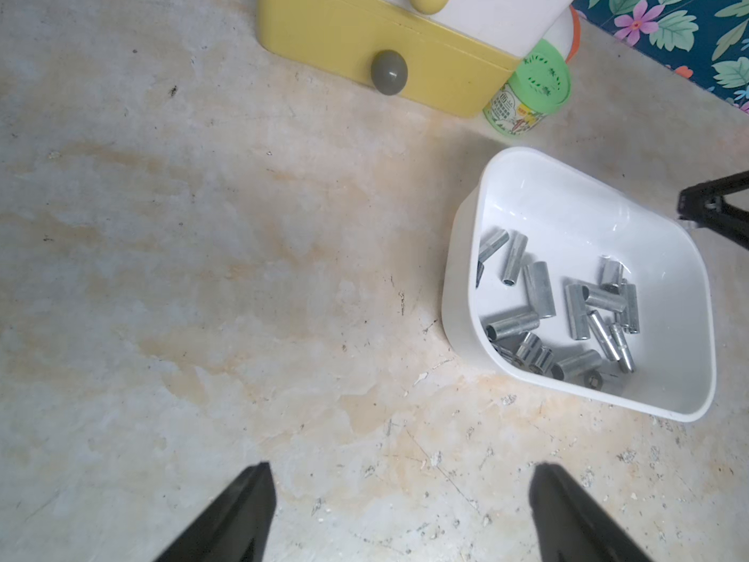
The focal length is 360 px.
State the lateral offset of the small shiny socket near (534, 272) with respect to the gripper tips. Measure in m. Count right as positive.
+0.110
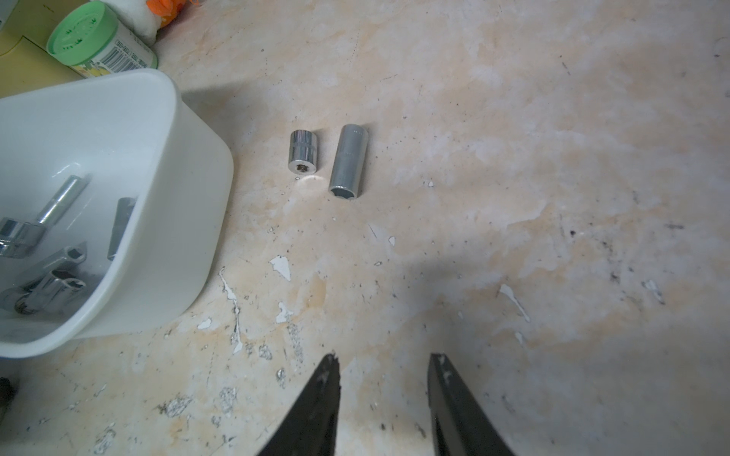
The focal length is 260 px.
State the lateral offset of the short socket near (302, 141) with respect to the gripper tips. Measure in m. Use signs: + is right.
-0.053
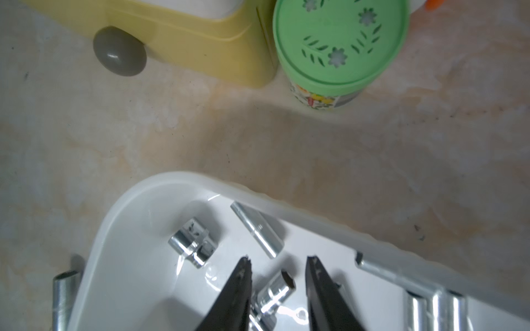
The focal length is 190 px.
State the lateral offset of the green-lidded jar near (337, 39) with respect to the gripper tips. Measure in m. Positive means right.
+0.032
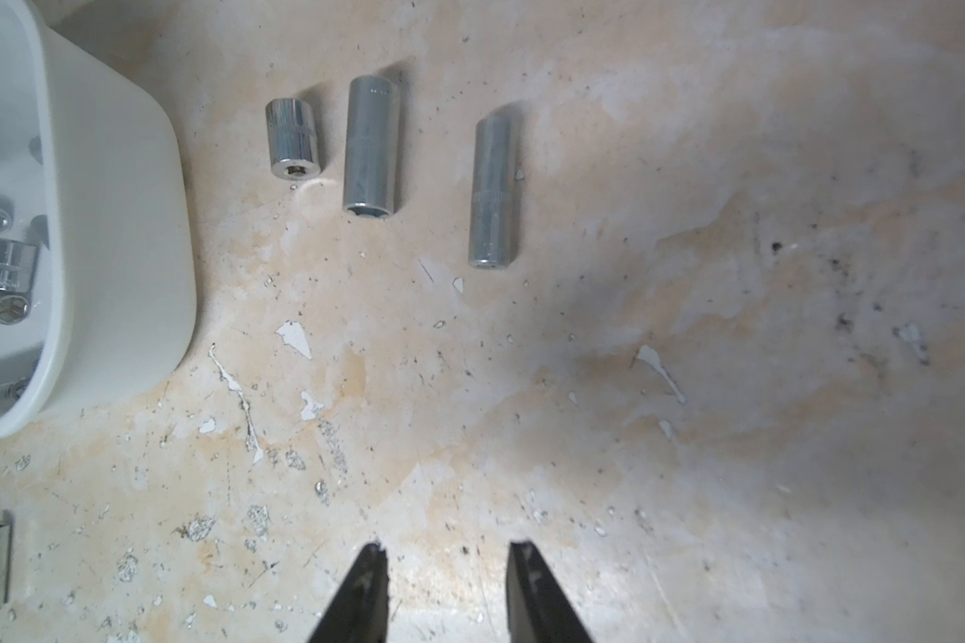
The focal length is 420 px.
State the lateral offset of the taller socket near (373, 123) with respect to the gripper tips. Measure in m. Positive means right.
-0.024
